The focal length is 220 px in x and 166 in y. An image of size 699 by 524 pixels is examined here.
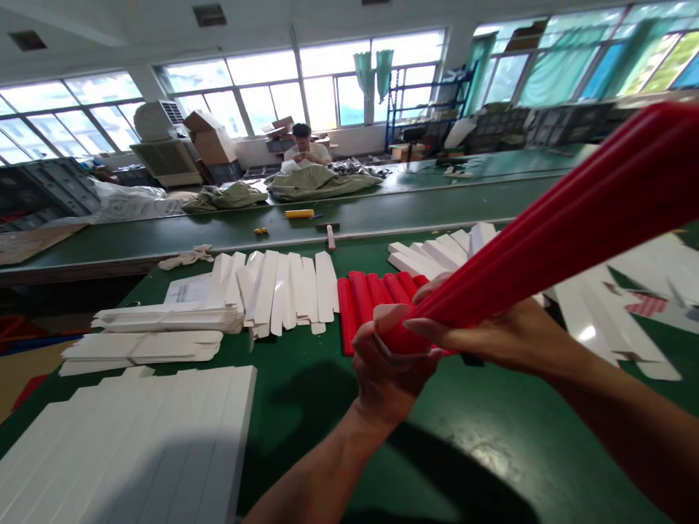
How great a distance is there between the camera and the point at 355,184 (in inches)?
67.46

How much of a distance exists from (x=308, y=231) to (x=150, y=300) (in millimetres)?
845

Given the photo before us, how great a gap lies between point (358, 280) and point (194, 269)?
0.725 m

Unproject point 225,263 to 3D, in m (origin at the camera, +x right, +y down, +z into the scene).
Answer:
(-0.508, 0.008, 0.856)

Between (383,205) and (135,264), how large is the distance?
5.105 ft

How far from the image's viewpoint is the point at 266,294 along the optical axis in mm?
630

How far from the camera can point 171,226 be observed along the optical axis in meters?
1.403

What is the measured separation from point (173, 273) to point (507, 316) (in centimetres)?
111.6

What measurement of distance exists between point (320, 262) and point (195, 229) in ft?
3.760

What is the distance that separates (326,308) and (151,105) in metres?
6.355

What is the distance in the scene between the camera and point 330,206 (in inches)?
60.01

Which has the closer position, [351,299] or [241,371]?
[241,371]

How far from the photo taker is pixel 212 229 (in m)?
1.441

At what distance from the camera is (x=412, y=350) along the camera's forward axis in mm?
278

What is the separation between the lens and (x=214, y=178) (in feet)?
16.524

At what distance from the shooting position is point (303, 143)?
2164mm

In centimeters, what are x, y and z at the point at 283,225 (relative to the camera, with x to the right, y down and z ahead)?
(-41.3, -29.4, 132.2)

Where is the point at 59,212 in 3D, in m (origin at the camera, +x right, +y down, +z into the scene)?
(-3.113, -0.700, 1.989)

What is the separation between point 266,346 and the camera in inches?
23.10
